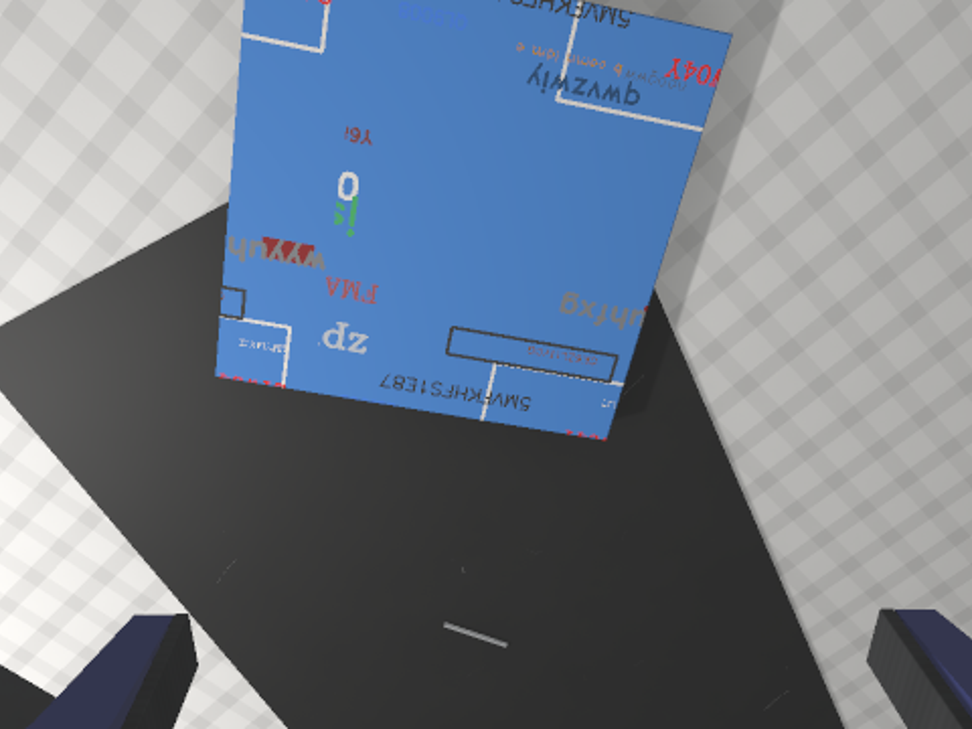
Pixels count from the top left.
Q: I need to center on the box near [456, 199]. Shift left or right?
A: left
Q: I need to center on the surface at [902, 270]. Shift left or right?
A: right
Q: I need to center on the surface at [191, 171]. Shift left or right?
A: left
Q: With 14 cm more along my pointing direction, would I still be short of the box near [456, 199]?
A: yes
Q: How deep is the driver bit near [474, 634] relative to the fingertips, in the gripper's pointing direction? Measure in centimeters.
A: 30.5 cm
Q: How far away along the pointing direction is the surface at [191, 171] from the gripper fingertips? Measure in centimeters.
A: 30.6 cm
